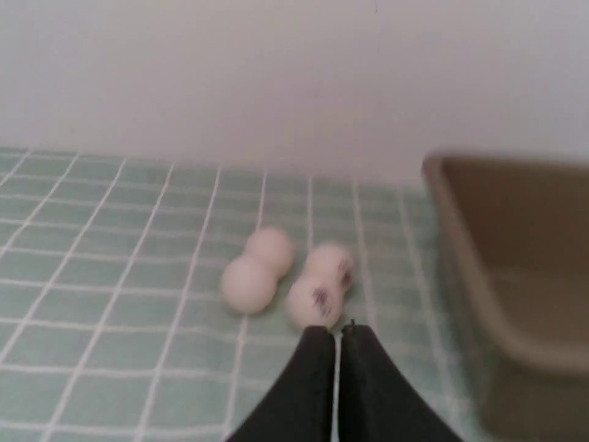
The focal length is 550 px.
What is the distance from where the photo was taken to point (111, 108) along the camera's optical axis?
0.564 meters

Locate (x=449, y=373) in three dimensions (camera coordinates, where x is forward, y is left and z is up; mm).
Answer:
(383, -109, -107)

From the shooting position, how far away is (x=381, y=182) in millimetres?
607

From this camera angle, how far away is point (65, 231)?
0.462 metres

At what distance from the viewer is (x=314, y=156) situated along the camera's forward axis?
23.27 inches

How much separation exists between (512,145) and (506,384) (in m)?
0.342

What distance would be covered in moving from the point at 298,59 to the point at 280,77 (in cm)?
2.5

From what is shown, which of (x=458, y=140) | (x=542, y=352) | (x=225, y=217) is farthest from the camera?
(x=458, y=140)

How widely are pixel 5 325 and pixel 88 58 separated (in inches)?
11.07

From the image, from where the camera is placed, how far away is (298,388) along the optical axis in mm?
88

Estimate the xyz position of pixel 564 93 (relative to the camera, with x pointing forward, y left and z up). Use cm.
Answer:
(55.3, -27.4, 13.0)

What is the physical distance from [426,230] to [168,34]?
0.308 metres

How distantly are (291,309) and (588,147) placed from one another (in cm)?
39.9

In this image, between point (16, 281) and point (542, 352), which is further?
point (16, 281)

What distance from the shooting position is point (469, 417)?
0.350 metres

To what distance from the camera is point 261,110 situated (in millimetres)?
564

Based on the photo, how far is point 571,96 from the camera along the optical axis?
0.555 metres

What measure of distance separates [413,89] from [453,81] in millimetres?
41

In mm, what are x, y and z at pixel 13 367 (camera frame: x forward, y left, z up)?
(337, 165, -86)

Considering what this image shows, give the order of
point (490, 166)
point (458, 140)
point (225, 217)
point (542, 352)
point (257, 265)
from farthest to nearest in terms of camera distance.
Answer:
1. point (458, 140)
2. point (225, 217)
3. point (490, 166)
4. point (257, 265)
5. point (542, 352)

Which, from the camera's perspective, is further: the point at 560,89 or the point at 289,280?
the point at 560,89

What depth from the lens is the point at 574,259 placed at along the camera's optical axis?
1.604ft

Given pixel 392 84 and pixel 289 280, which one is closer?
pixel 289 280
